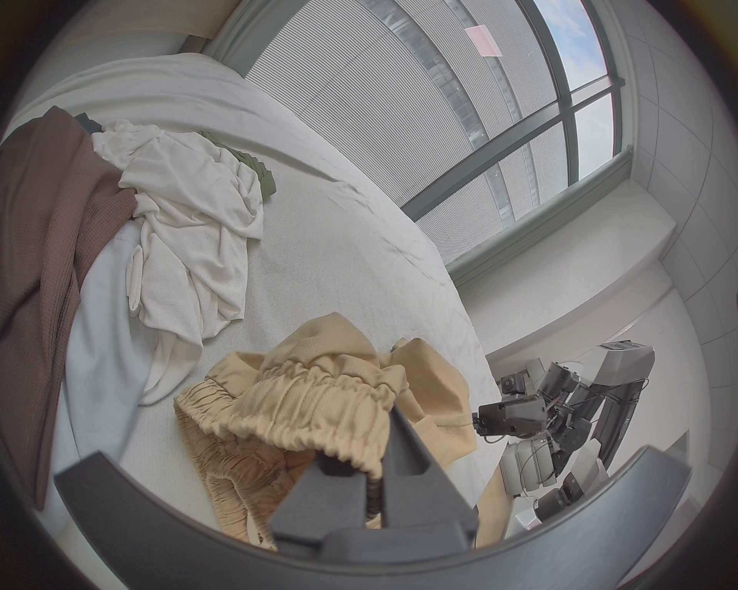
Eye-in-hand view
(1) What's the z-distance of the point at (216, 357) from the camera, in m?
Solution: Roughly 0.14 metres.
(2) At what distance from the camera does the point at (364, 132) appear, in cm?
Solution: It's about 96 centimetres away.
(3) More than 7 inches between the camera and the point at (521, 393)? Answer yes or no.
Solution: yes
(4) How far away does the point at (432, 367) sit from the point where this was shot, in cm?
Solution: Its depth is about 21 centimetres.
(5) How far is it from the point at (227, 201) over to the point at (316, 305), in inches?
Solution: The distance is about 7 inches.
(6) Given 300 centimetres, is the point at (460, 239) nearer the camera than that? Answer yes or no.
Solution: yes
